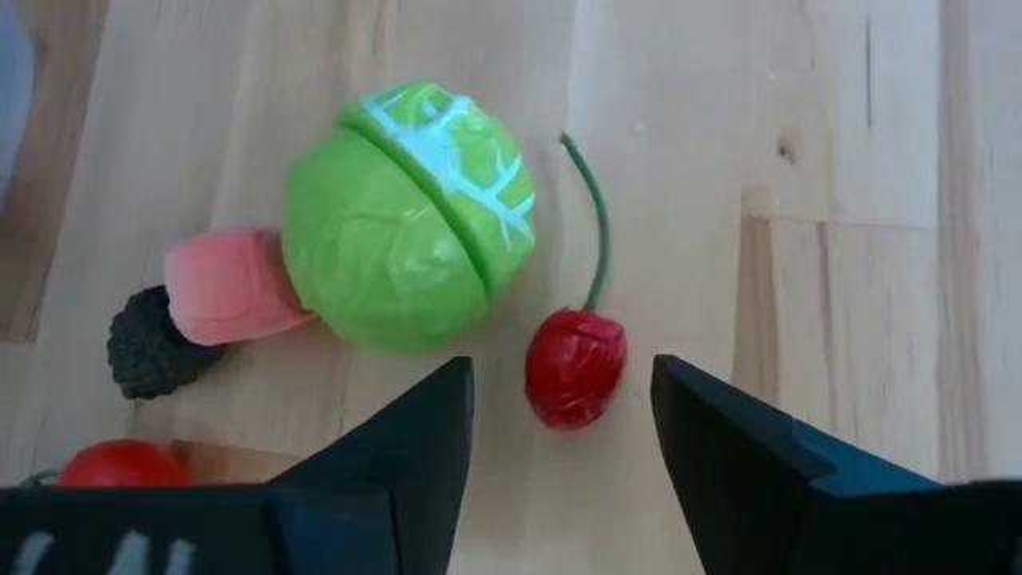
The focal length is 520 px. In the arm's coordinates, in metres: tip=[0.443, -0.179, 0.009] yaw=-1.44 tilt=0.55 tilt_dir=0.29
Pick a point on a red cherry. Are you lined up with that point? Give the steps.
Red cherry: at (575, 366)
Where the gripper would land: (569, 376)
Gap right in the image ≈ 0.001 m
Gap up in the image ≈ 0.002 m
Image right, in the arm's axes = (cos(yaw), sin(yaw)) = (cos(-1.44), sin(-1.44)) = (0.130, -0.991)
Image up, in the arm's axes = (-sin(yaw), cos(yaw)) = (0.991, 0.130)
Move = gap right × image right + gap up × image up = 0.001 × (0.130, -0.991) + 0.002 × (0.991, 0.130) = (0.002, -0.001) m
Target = tip + move = (0.443, -0.179) + (0.002, -0.001) = (0.445, -0.180) m
Length of the move = √(0.002² + (-0.001)²) = 0.002 m
Lined up (within 0.02 m)? 0.002 < 0.02, so yes
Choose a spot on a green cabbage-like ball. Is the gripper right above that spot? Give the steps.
Green cabbage-like ball: at (411, 238)
Where the gripper would land: (569, 376)
Gap right in the image ≈ -0.027 m
Gap up in the image ≈ 0.023 m
Image right, in the arm's axes = (cos(yaw), sin(yaw)) = (cos(-1.44), sin(-1.44)) = (0.130, -0.991)
Image up, in the arm's axes = (-sin(yaw), cos(yaw)) = (0.991, 0.130)
Move = gap right × image right + gap up × image up = -0.027 × (0.130, -0.991) + 0.023 × (0.991, 0.130) = (0.019, 0.030) m
Target = tip + move = (0.443, -0.179) + (0.019, 0.030) = (0.462, -0.149) m
Length of the move = √(0.019² + 0.030²) = 0.036 m
Lined up (within 0.02 m)? 0.036 ≥ 0.02, so no
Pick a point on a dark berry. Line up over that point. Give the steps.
Dark berry: at (152, 342)
Where the gripper would land: (569, 376)
Gap right in the image ≈ -0.092 m
Gap up in the image ≈ 0.006 m
Image right, in the arm's axes = (cos(yaw), sin(yaw)) = (cos(-1.44), sin(-1.44)) = (0.130, -0.991)
Image up, in the arm's axes = (-sin(yaw), cos(yaw)) = (0.991, 0.130)
Move = gap right × image right + gap up × image up = -0.092 × (0.130, -0.991) + 0.006 × (0.991, 0.130) = (-0.006, 0.092) m
Target = tip + move = (0.443, -0.179) + (-0.006, 0.092) = (0.437, -0.087) m
Length of the move = √((-0.006)² + 0.092²) = 0.092 m
Lined up already (within 0.02 m)? 0.092 ≥ 0.02, so no
